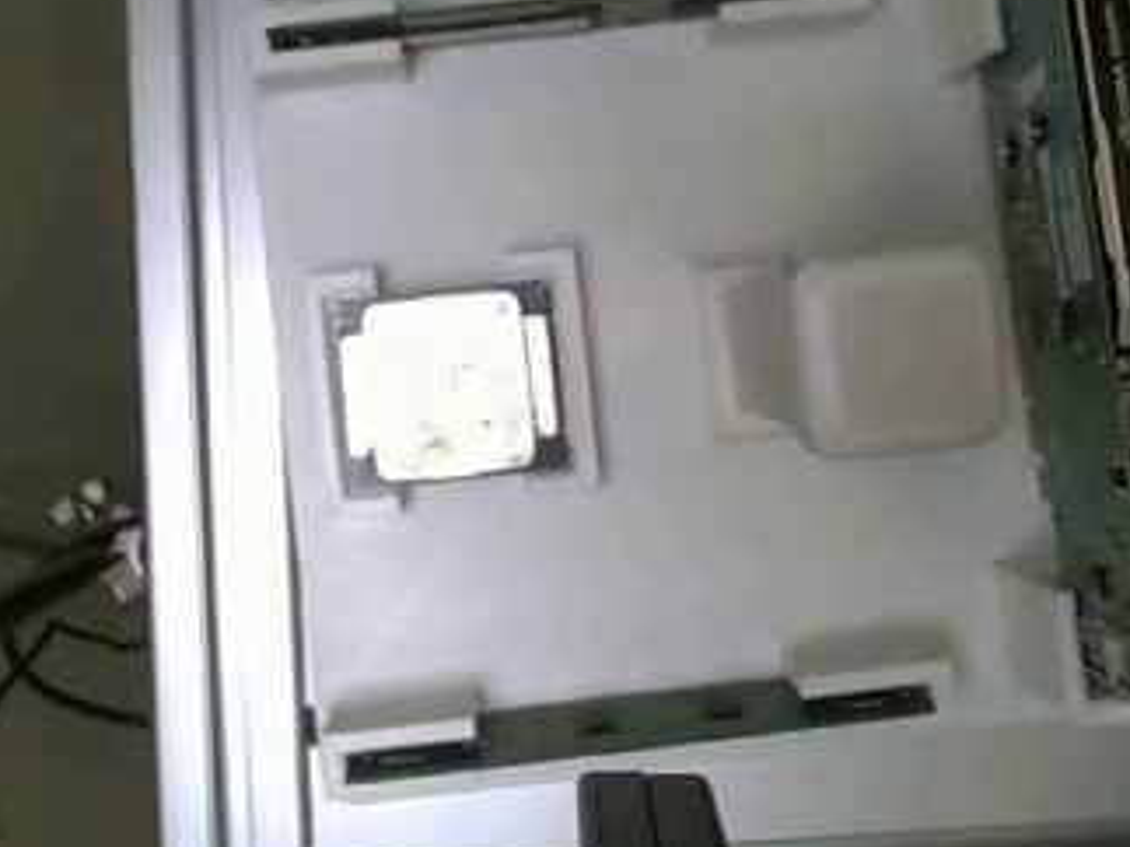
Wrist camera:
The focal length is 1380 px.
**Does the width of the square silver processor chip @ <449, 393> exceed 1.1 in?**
yes

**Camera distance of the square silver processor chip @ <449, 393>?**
approx. 32.3 cm

